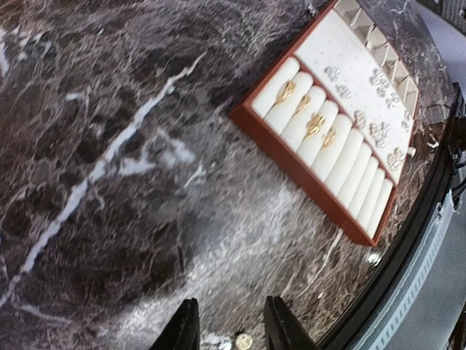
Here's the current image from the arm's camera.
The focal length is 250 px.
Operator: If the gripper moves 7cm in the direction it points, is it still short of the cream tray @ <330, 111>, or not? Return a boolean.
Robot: True
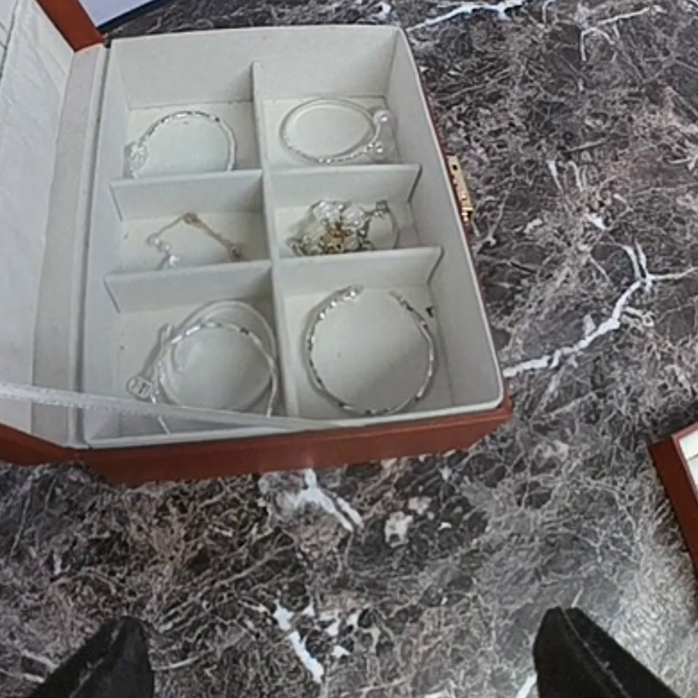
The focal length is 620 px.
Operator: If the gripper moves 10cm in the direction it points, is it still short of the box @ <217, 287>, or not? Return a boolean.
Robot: True
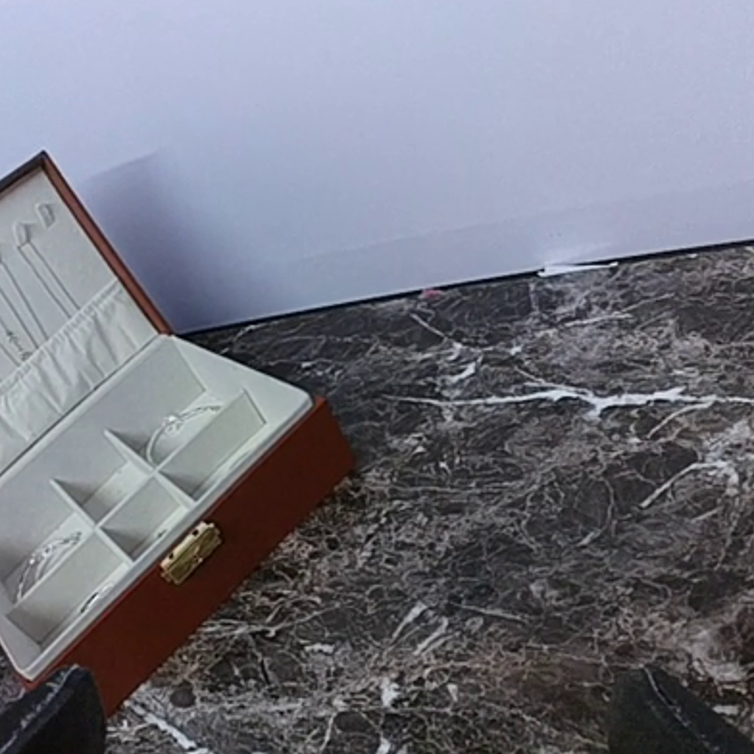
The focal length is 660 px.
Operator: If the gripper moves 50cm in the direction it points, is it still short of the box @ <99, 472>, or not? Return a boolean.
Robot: False
